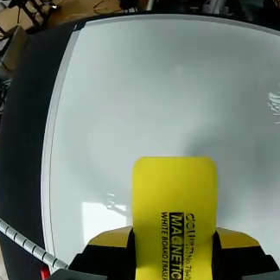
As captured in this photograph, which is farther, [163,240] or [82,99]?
[82,99]

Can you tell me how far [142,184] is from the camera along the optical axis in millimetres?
98

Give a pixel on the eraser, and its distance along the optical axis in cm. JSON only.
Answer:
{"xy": [175, 225], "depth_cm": 9.0}

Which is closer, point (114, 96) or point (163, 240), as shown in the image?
point (163, 240)

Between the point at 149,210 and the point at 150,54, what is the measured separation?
0.720 feet

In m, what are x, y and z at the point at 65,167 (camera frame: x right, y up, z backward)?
(-0.102, -0.035, -0.231)

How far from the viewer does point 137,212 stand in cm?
9.5

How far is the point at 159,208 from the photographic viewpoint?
9.3 cm

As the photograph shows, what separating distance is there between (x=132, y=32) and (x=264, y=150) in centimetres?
26.4

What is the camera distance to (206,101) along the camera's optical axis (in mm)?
216

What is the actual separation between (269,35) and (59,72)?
0.36m

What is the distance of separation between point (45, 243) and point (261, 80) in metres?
0.40

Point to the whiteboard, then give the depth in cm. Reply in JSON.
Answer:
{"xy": [221, 95], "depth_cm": 21.4}

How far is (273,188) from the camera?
17.8 cm

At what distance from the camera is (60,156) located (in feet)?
0.77

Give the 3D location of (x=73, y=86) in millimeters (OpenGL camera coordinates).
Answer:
(-101, 79, -254)

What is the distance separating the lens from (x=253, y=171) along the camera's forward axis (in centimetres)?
18.8

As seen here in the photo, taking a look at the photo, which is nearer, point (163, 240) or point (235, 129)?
point (163, 240)

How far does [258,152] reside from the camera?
19.1cm
